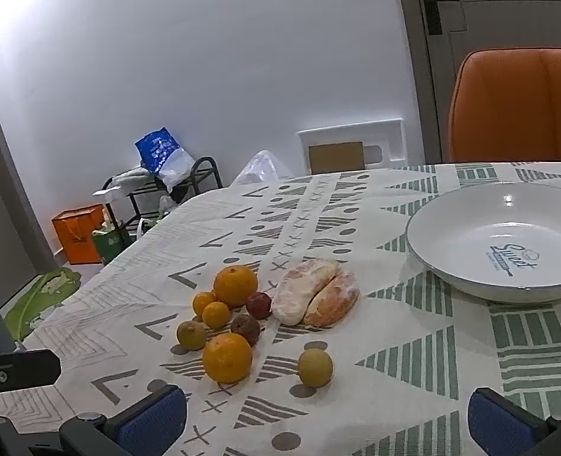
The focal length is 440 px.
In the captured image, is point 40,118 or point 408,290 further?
point 40,118

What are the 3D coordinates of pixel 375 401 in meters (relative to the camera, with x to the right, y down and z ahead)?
(0.061, 0.112, 0.266)

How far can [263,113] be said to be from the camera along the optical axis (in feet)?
6.455

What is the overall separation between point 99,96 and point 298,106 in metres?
1.124

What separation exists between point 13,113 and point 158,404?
9.770 ft

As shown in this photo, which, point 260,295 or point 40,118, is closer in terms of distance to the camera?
point 260,295

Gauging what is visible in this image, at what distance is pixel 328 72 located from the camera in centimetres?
178.2

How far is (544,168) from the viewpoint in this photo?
543mm

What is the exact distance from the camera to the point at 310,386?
29.3 cm

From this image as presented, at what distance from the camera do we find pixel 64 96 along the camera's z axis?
2.275 metres

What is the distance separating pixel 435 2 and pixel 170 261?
4.995 ft

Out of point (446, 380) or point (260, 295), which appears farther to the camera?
point (260, 295)

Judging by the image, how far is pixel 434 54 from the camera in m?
1.595

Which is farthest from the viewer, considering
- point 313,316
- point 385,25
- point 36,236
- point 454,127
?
point 36,236

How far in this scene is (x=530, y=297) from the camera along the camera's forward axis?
28.2 cm

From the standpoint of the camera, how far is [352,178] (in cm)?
66.2

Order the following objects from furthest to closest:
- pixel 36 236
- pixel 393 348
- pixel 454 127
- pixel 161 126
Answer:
pixel 36 236 > pixel 161 126 > pixel 454 127 > pixel 393 348

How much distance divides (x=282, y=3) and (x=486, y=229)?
1.619 metres

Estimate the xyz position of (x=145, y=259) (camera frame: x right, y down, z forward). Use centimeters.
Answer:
(-18.2, 3.9, 57.2)

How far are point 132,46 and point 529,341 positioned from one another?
2.217 m

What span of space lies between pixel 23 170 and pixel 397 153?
90.07 inches

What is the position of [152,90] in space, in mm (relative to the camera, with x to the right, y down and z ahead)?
(-650, -701, 2090)

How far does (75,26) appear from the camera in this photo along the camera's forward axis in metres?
2.046
